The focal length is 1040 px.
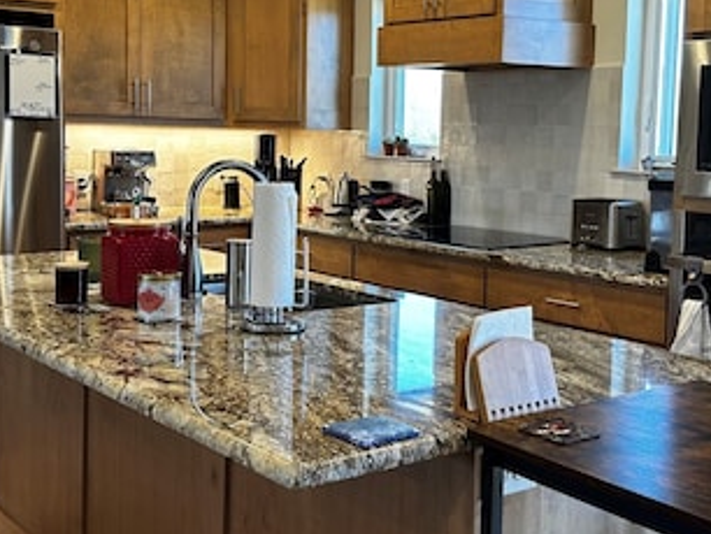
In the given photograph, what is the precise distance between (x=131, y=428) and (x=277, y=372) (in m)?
0.74

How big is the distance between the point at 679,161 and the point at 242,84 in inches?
109

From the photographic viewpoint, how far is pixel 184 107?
16.9 feet

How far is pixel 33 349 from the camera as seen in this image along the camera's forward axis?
203cm

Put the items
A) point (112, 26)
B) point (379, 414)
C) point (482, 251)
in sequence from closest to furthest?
point (379, 414), point (482, 251), point (112, 26)

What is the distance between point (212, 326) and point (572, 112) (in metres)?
2.31

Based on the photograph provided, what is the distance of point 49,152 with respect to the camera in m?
4.23

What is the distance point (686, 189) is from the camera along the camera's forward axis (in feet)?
9.99

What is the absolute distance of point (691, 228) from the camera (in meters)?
3.05

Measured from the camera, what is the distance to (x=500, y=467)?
4.97ft

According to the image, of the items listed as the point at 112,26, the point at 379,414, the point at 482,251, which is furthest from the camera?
the point at 112,26

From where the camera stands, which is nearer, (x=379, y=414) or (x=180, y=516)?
(x=379, y=414)

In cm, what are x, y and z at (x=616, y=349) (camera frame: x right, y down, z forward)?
(55, 17, 218)

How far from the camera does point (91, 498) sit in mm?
2723

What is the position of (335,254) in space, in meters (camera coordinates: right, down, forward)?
(-0.08, -0.06, 4.48)

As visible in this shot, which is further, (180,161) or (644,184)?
(180,161)

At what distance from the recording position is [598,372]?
6.48 feet

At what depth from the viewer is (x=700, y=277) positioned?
118 inches

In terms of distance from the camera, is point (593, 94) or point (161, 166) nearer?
point (593, 94)

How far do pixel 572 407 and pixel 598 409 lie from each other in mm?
42

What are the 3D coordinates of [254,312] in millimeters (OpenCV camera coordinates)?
(-218, 96, 2263)

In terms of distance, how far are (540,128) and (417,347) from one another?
91.8 inches

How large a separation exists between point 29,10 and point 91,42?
1.95 ft
